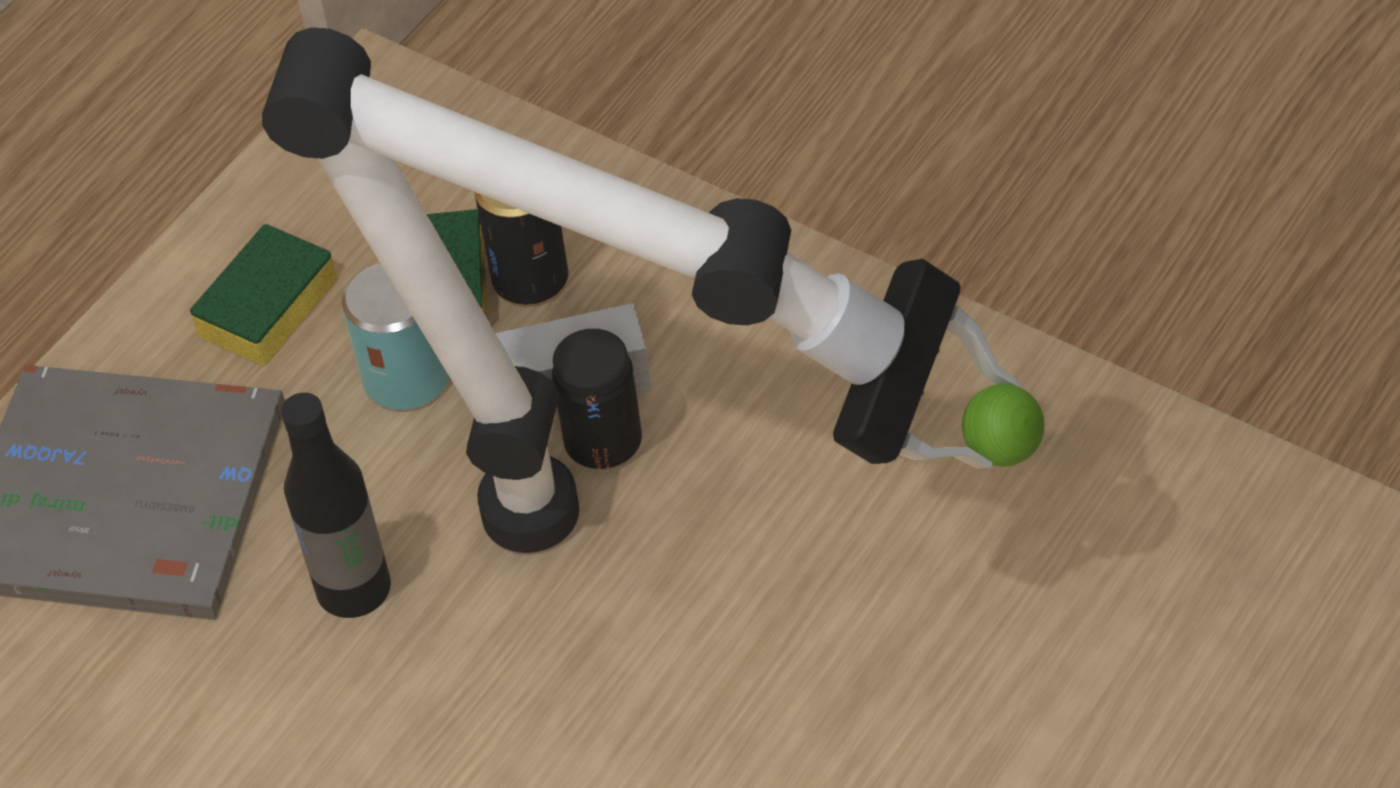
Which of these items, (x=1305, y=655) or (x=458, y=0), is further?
(x=458, y=0)

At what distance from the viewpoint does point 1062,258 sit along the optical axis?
3473 mm

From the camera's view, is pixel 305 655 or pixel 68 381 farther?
pixel 68 381

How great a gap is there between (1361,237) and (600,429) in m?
1.499

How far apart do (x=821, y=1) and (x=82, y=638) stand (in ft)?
5.891

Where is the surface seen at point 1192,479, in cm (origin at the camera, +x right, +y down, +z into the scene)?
(38.9, 6.8, 226.9)

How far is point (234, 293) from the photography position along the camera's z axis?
2.406 m

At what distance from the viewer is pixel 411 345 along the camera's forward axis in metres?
2.299

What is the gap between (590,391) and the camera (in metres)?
2.230

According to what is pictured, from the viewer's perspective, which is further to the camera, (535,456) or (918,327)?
(535,456)

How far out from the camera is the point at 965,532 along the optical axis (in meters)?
2.253

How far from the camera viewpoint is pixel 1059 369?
2345 millimetres

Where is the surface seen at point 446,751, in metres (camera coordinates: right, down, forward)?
(-0.191, 0.269, 2.162)

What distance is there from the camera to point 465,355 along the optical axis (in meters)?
2.100

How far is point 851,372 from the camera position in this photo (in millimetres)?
2015

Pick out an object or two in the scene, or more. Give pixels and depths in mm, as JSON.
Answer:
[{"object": "bottle", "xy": [332, 515], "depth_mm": 2134}, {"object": "can", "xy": [389, 344], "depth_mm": 2290}]

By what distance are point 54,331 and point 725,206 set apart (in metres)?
1.731

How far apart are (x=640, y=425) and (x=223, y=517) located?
34.0 centimetres
